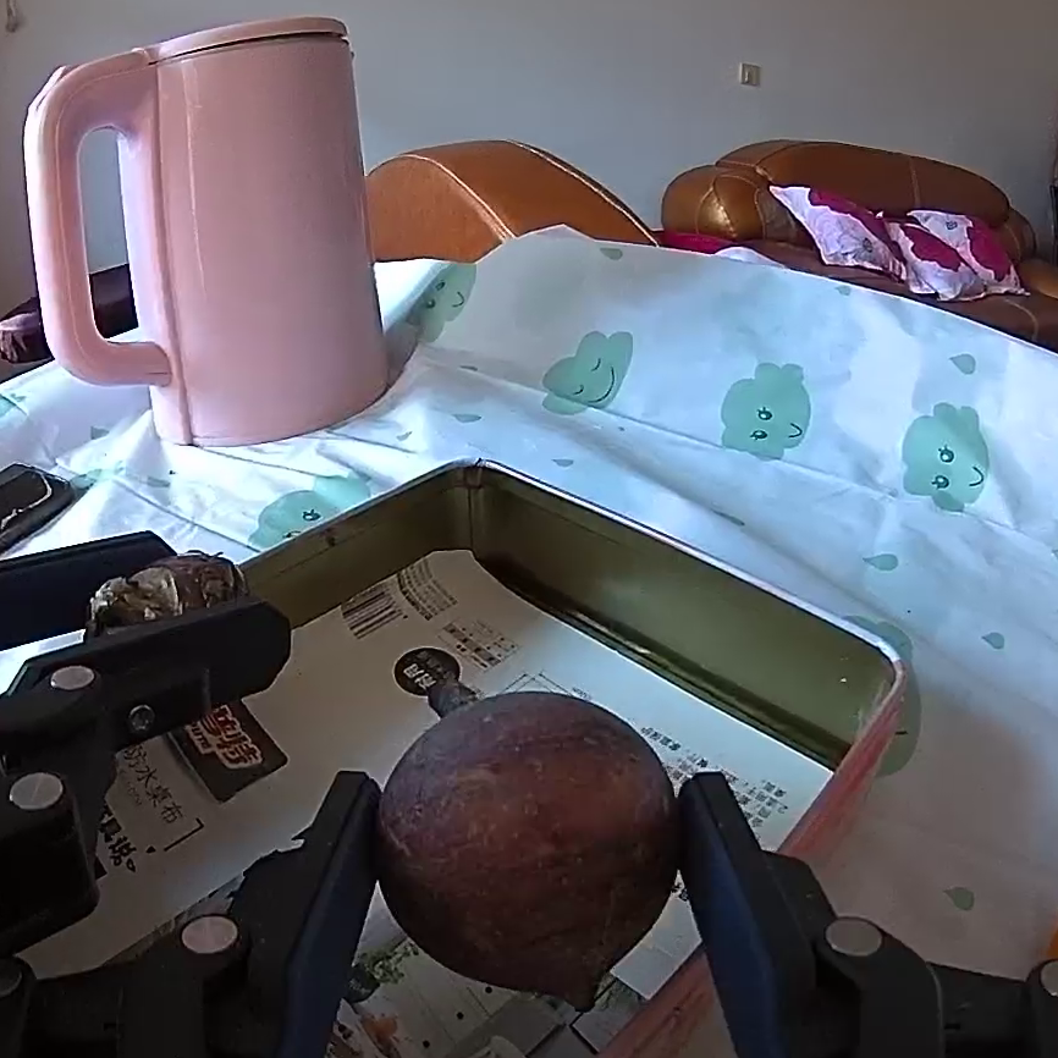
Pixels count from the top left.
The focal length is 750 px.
If this photo were flipped horizontally, which side of the pink kettle would the dark brown round fruit at <525, 816> appear on, right or left?
Answer:
Left.
If the pink kettle is towed to the left on screen, is it being pulled toward the dark brown round fruit at <525, 816>?
Answer:
No.
Holding which one near the lens would let the robot see less of the scene, the dark brown round fruit at <525, 816> or the pink kettle?
Answer:
The pink kettle.
If each object's y is its pixel distance from the top edge of the image, which is farther from zero, the dark brown round fruit at <525, 816> or the pink kettle?
Answer:
The dark brown round fruit.
